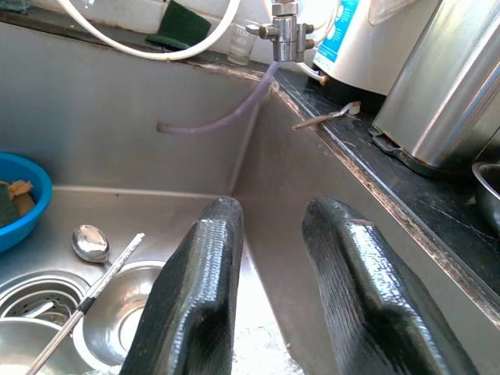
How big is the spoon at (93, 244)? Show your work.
True size ≈ 4.2 cm
Opposite edges: (73, 244), (108, 244)
Apparent size = 108 − 73 = 35 px
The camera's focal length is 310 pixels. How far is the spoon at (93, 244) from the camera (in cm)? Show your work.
Distance = focal length × true size / apparent size = 310 × 4.2 / 35 = 37.2 cm
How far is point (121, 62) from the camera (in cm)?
39.2
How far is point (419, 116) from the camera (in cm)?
29.6
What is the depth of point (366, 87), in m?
0.402
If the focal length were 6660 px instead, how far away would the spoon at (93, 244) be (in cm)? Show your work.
Distance = focal length × true size / apparent size = 6660 × 4.2 / 35 = 799.2 cm
